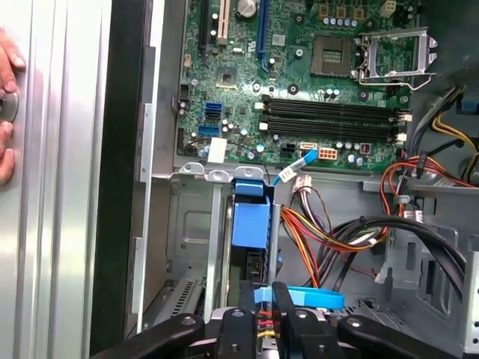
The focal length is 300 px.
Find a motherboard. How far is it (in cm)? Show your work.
Location: (270, 85)
Edge pixels: (182, 72), (408, 87)
Apparent size = sqrt((408 - 182)^2 + (87 - 72)^2) = 226 px
True size: about 24.1 cm
Distance = focal length * true size / apparent size = 300 * 24.1 / 226 = 32.0 cm
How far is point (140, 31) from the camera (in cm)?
16.0
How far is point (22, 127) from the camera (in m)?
0.335
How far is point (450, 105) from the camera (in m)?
0.298
